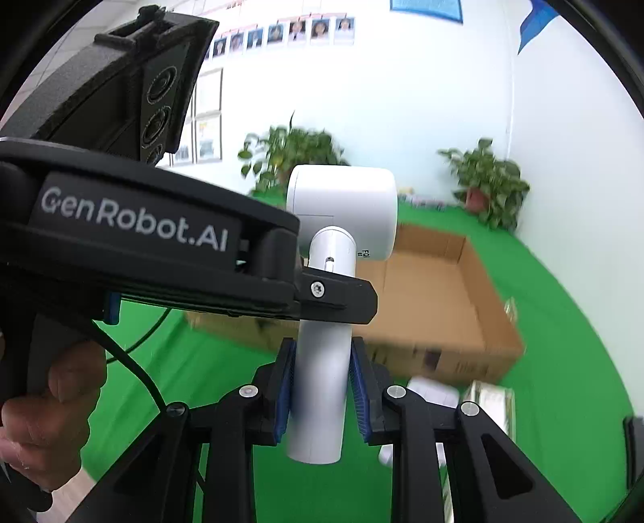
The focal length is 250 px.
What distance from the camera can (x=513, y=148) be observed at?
2.910ft

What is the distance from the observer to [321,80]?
1.101 meters

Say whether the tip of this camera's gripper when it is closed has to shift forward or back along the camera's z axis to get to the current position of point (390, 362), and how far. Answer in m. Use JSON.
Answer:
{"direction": "forward", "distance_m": 0.149}

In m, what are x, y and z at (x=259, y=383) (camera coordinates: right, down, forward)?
(-0.024, 0.039, 0.085)

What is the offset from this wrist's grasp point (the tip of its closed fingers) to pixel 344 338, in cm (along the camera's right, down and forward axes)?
(0.9, -1.1, -2.2)

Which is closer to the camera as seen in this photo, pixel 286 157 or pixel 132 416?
pixel 132 416

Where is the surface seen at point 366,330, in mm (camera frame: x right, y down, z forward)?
(64, 75, 356)

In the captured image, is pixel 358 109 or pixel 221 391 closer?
pixel 221 391

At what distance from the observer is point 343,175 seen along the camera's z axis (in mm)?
115

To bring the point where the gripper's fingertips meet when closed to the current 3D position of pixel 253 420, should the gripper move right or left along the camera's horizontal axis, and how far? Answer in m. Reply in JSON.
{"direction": "left", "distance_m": 0.023}

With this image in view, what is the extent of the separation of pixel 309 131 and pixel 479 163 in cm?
96.5

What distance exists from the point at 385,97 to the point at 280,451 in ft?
4.967

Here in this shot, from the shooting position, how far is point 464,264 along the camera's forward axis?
500mm

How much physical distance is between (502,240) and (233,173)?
1671 millimetres

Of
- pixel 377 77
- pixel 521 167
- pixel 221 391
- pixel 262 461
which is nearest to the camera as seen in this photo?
pixel 262 461

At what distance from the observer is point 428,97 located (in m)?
0.990

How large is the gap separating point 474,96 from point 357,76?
0.672m

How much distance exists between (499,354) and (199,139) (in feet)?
6.733

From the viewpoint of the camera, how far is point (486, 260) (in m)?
0.618

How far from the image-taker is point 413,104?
1040 millimetres

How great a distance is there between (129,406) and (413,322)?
433mm

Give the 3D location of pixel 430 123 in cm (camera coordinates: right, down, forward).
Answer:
(59.0, -85.8, 106.7)

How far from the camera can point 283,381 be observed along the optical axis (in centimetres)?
8.8

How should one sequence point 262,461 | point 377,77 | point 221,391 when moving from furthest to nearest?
point 377,77 → point 221,391 → point 262,461

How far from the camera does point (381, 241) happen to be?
0.405 feet

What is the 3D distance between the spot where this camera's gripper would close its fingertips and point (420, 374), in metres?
0.209

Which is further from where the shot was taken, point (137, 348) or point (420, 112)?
point (420, 112)
